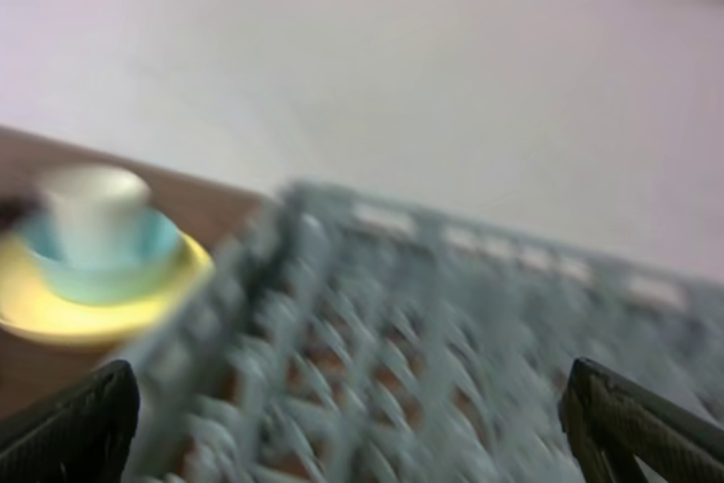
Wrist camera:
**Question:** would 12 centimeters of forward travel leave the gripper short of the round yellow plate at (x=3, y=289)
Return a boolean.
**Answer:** True

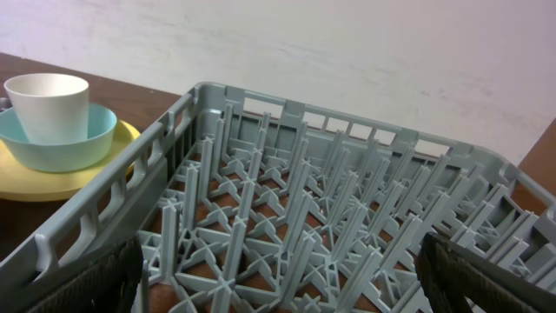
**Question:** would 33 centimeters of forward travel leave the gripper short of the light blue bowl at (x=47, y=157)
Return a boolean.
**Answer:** False

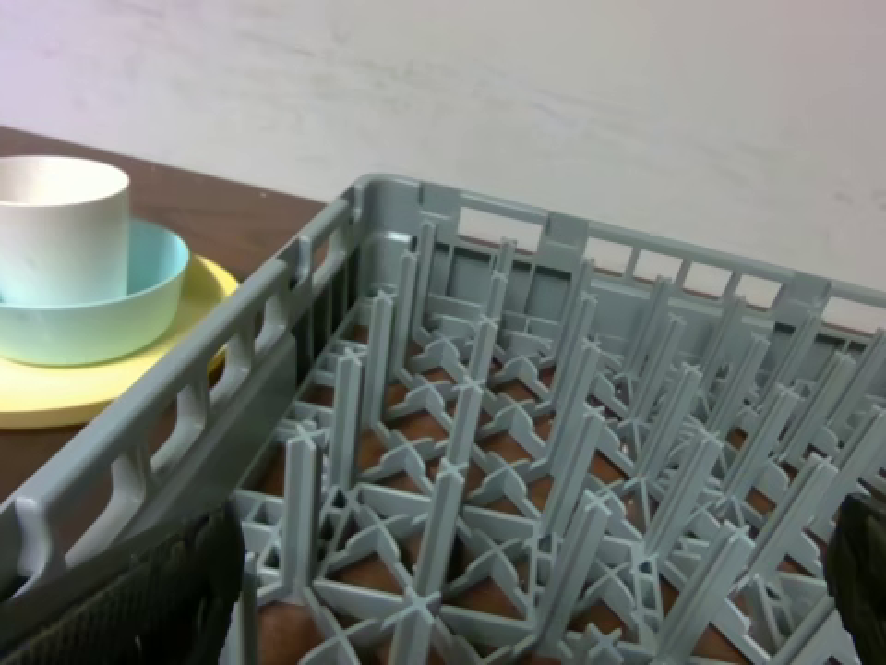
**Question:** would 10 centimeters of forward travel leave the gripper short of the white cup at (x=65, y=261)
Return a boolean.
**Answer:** True

